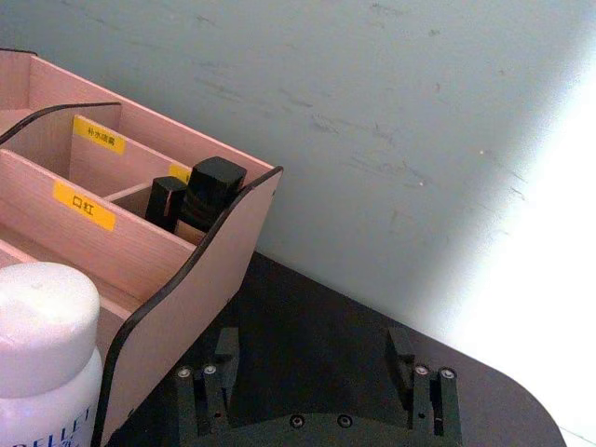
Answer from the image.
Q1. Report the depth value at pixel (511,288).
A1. 395 mm

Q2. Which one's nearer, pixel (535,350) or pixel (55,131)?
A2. pixel (55,131)

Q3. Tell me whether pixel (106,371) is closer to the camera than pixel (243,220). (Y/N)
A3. Y

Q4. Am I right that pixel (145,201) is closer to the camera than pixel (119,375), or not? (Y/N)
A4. N

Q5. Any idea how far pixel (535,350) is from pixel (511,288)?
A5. 84 mm

